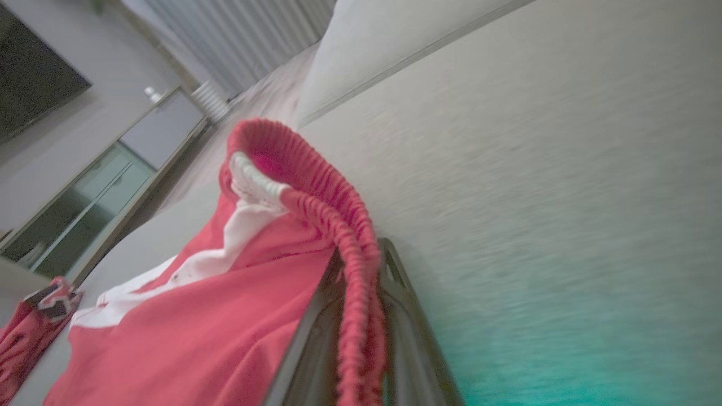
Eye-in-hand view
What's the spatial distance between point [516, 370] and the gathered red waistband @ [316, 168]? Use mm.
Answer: I get 109 mm.
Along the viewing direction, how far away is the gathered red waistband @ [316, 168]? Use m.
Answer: Roughly 0.130 m from the viewpoint.
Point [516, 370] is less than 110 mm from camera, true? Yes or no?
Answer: Yes
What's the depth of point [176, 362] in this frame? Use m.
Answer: 0.136 m or so.
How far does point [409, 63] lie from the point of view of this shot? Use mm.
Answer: Looks like 418 mm.
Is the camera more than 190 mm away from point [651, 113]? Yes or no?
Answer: No
